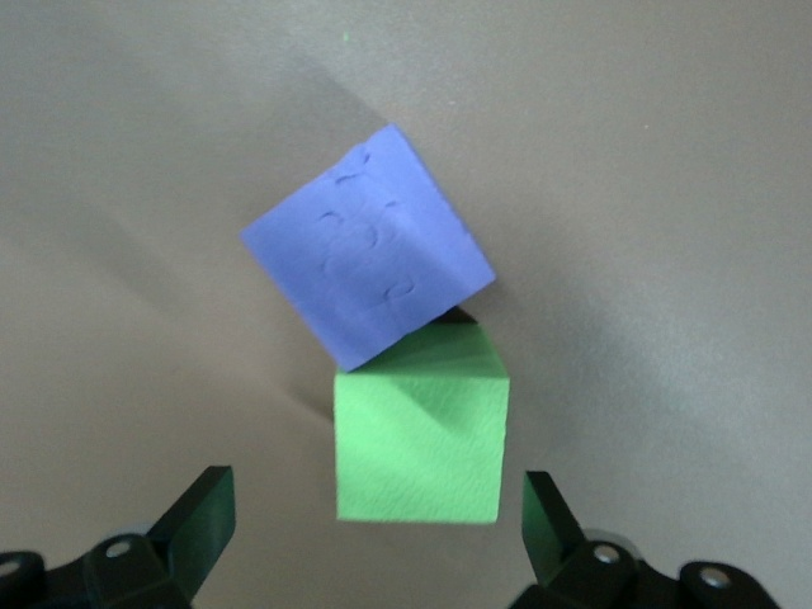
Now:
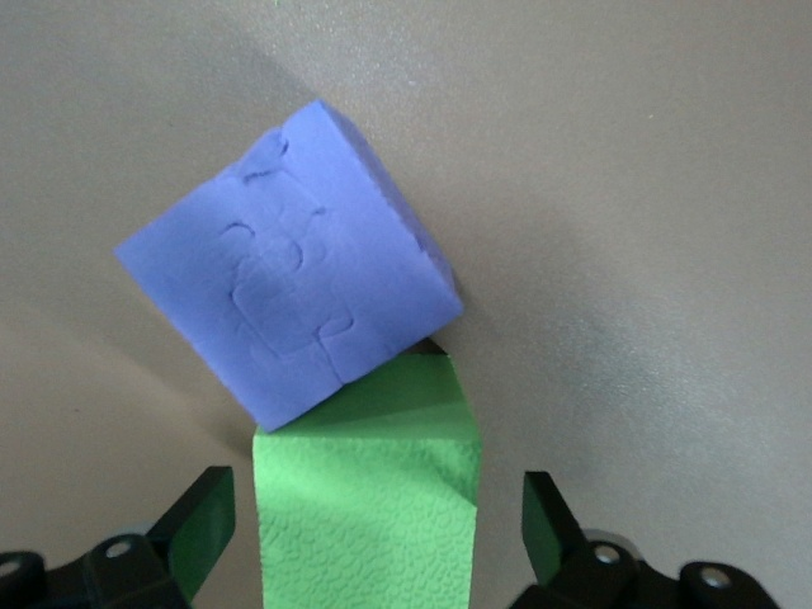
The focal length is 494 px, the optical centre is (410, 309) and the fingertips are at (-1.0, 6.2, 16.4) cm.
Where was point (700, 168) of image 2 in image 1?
[689, 168]
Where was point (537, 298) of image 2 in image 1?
[553, 277]
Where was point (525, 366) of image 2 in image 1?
[543, 332]
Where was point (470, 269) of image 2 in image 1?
[497, 252]
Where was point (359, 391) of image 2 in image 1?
[411, 347]
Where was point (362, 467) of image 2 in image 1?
[417, 400]
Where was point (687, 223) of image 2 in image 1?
[677, 214]
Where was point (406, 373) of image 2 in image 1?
[446, 336]
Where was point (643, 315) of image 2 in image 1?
[642, 290]
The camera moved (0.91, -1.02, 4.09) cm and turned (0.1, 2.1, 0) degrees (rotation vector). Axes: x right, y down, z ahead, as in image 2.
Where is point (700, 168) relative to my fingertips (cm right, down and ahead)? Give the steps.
In image 1: (689, 168)
Lens distortion: small
Corrected for the turn = (689, 168) rotated by (-0.1, -2.1, 0) degrees = (665, 172)
Shift in x = 665 − 700 = -35 px
Pixels from centre = 665 − 410 = 255 px
Depth = (focal length × move right − pixels from centre × move ahead) ÷ shift = (494 × 0.91 − 255 × 4.09) ÷ (-35) = (449.54 − 1042.95) ÷ (-35) = -593.41 ÷ (-35) = 17.0 cm
Right of the camera ≈ 10.2 cm
Down from the camera ≈ -4.9 cm
Offset = (right, down, depth) − fingertips = (10.2, -4.9, 17.0) − (-1.0, 6.2, 16.4) = (11.2, -11.1, 0.6) cm
Would closing now pinch that exact spot? no
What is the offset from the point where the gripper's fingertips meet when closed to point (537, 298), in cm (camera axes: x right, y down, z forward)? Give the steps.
In image 1: (553, 277)
Lens distortion: small
Corrected for the turn = (553, 277) rotated by (-0.1, -2.1, 0) degrees = (534, 278)
Shift in y = 278 − 298 = -20 px
Pixels from centre = 278 − 309 = -31 px
Depth = (focal length × move down − pixels from centre × move ahead) ÷ shift = (494 × (-1.02) − (-31) × 4.09) ÷ (-20) = (-503.88 − (-126.79)) ÷ (-20) = -377.09 ÷ (-20) = 18.9 cm
Right of the camera = (x − centre x) × depth ÷ focal length = (537 − 410) × 18.9 ÷ 494 = 4.9 cm
Down from the camera = (y − centre y) × depth ÷ focal length = (298 − 309) × 18.9 ÷ 494 = -0.4 cm
Offset = (right, down, depth) − fingertips = (4.9, -0.4, 18.9) − (-1.0, 6.2, 16.4) = (5.9, -6.6, 2.5) cm
Would closing now pinch that exact spot? no
